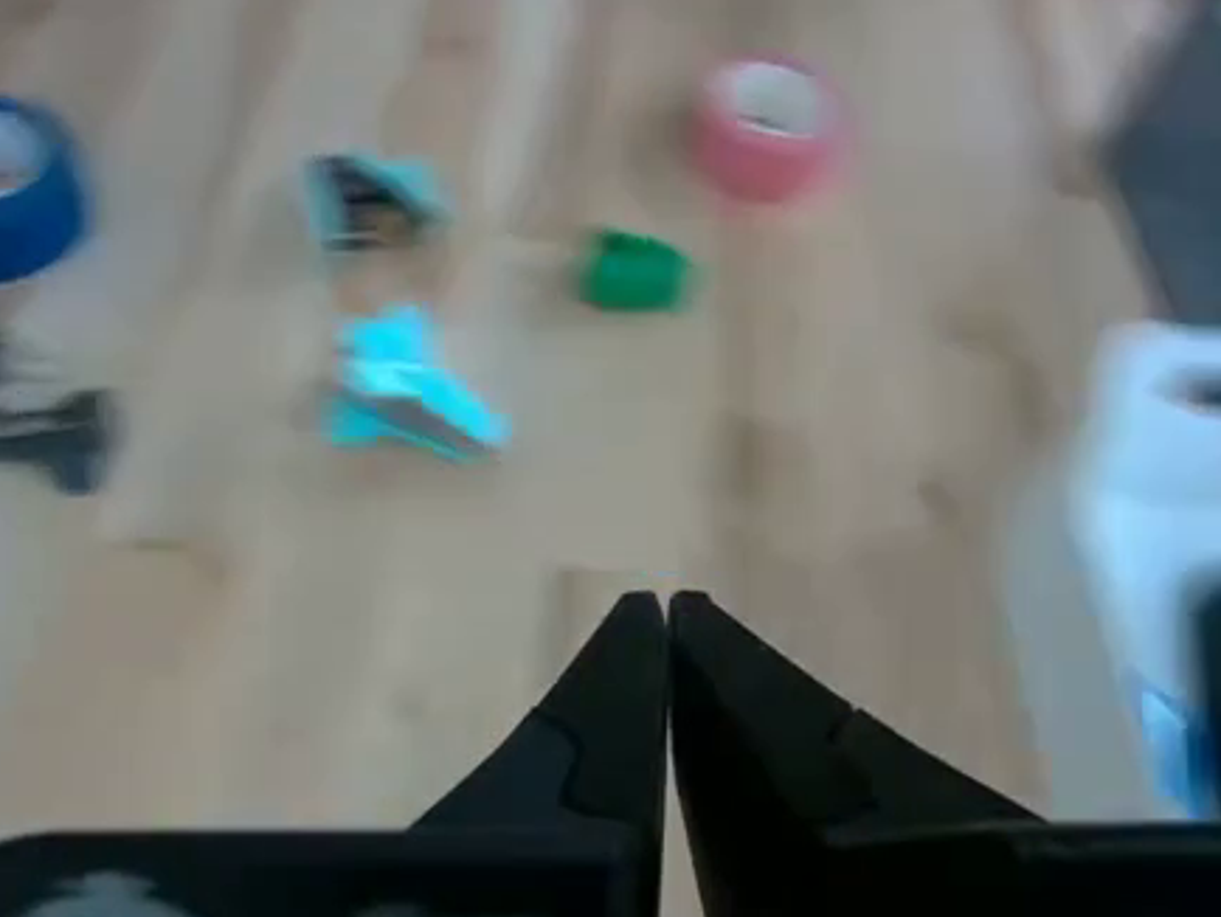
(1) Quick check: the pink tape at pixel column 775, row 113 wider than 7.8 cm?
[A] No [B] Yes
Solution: [A]
